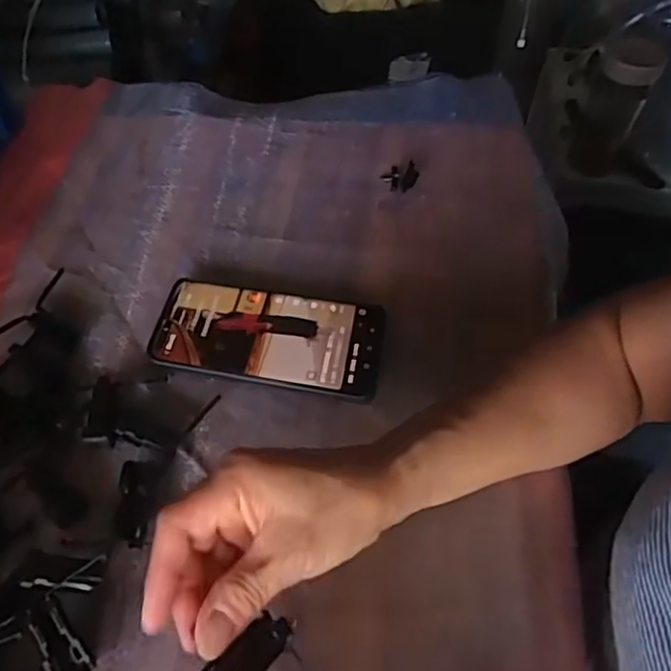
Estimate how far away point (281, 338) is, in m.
0.462
